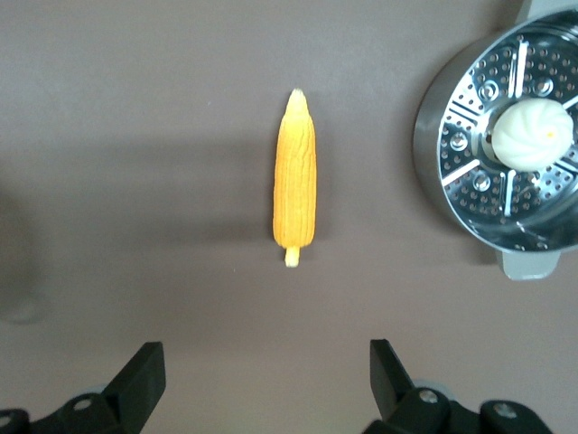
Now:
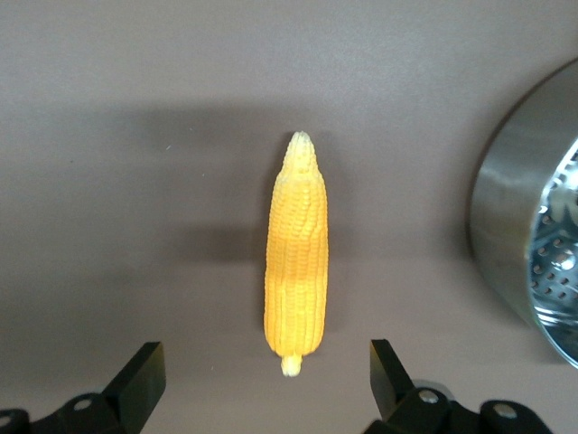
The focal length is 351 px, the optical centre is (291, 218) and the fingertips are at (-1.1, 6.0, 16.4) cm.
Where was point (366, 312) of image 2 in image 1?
[344, 224]
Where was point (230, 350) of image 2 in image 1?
[248, 255]
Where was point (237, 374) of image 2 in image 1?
[253, 275]
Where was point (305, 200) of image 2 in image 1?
[300, 132]
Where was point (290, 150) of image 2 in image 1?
[290, 100]
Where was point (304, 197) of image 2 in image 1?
[299, 130]
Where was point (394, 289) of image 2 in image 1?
[364, 206]
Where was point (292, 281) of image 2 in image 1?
[292, 188]
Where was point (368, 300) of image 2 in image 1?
[346, 214]
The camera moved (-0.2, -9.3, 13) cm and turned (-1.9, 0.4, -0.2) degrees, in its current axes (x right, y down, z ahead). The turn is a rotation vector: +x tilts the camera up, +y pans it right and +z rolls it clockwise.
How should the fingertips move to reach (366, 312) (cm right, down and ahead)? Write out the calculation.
Same point in image 1: (344, 224)
Lens distortion: small
Without the rotation = (344, 224) rotated by (1.9, -0.4, 0.2) degrees = (341, 213)
Shift in y = 213 - 312 = -99 px
Pixels from centre = 213 - 218 = -5 px
Depth = (focal length * move down - pixels from centre * move ahead) / shift = (351 * (-9.3) - (-5) * 13) / (-99) = (-3264.3 - (-65)) / (-99) = -3199.3 / (-99) = 32.3 cm
Right of the camera = (x - centre x) * depth / focal length = (366 - 291) * 32.3 / 351 = 6.9 cm
Down from the camera = (y - centre y) * depth / focal length = (312 - 218) * 32.3 / 351 = 8.7 cm
Offset = (right, down, depth) - fingertips = (6.9, 8.7, 32.3) - (-1.1, 6.0, 16.4) = (8.0, 2.7, 15.9) cm
Between the fingers? no
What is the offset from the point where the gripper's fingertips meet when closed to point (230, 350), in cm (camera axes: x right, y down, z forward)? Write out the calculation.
Same point in image 1: (248, 255)
Lens distortion: small
Without the rotation = (248, 255) rotated by (1.9, -0.4, 0.2) degrees = (246, 243)
Shift in y = 243 - 350 = -107 px
Pixels from centre = 243 - 218 = 25 px
Depth = (focal length * move down - pixels from centre * move ahead) / shift = (351 * (-9.3) - 25 * 13) / (-107) = (-3264.3 - 325) / (-107) = -3589.3 / (-107) = 33.5 cm
Right of the camera = (x - centre x) * depth / focal length = (230 - 291) * 33.5 / 351 = -5.8 cm
Down from the camera = (y - centre y) * depth / focal length = (350 - 218) * 33.5 / 351 = 12.6 cm
Offset = (right, down, depth) - fingertips = (-5.8, 12.6, 33.5) - (-1.1, 6.0, 16.4) = (-4.7, 6.6, 17.1) cm
Between the fingers? no
